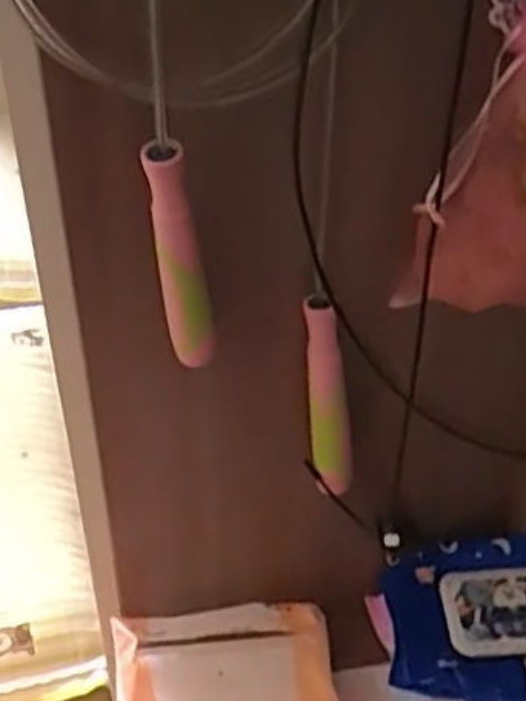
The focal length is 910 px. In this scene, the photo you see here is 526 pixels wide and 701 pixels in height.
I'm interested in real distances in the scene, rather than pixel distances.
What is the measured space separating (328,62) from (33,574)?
2.434 ft

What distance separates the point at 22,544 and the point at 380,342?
62.8 centimetres

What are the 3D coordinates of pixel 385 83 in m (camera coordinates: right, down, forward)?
(0.057, -0.126, 0.432)

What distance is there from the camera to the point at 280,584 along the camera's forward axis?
698 millimetres

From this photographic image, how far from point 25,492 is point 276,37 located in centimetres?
79.1

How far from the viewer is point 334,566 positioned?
0.691 metres

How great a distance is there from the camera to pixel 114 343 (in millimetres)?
567

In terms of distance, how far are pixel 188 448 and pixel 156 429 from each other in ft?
0.091

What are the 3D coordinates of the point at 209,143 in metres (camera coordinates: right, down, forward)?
(-0.025, -0.098, 0.430)

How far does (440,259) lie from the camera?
476 mm

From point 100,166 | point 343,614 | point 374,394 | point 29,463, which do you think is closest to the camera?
point 100,166

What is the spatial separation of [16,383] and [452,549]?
26.92 inches

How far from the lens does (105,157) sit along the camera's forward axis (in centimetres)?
44.2

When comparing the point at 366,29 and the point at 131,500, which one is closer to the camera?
the point at 366,29

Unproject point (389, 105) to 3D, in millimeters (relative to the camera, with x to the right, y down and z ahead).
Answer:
(61, -118, 441)

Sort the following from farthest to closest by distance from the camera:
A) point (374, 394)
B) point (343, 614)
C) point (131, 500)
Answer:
point (343, 614)
point (131, 500)
point (374, 394)

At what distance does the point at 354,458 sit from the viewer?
0.596 meters

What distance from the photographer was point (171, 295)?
0.481 m

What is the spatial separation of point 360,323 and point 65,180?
0.612ft

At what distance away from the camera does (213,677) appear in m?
0.655

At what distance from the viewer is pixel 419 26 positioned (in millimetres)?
415
